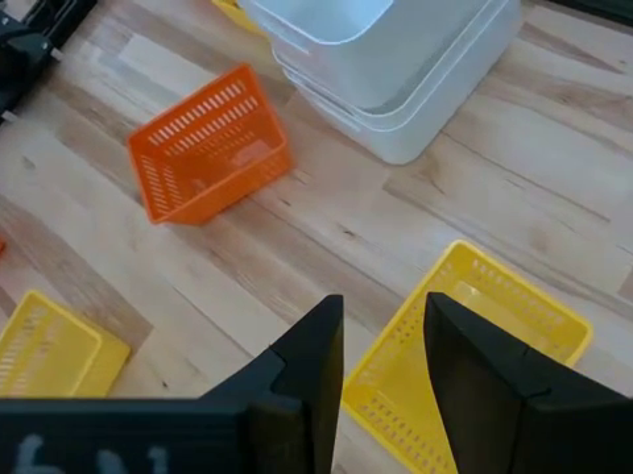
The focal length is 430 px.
Input: Tell me which of the orange basket at pixel (210, 152) and the white basket at pixel (397, 132) is more distant from the lens.
Output: the orange basket
Input: What is the longest dimension of the orange basket at pixel (210, 152) in mm?
Output: 159 mm
Input: I need the width of the orange basket at pixel (210, 152). Answer in mm.
Output: 109 mm
